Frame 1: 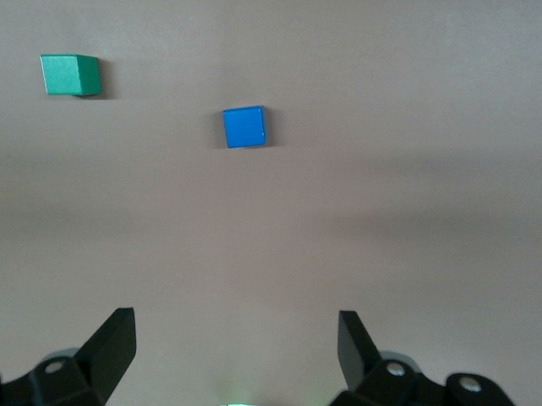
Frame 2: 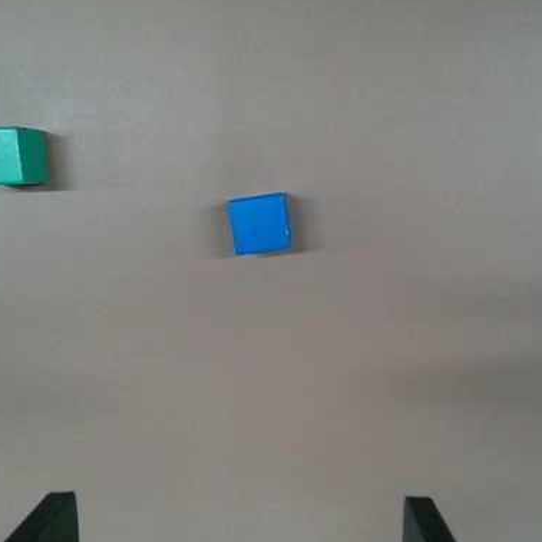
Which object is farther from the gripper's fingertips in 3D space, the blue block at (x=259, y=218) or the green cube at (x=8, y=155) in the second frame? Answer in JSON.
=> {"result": "green cube"}
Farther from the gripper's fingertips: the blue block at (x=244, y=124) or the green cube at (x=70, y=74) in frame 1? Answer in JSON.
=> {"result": "green cube"}
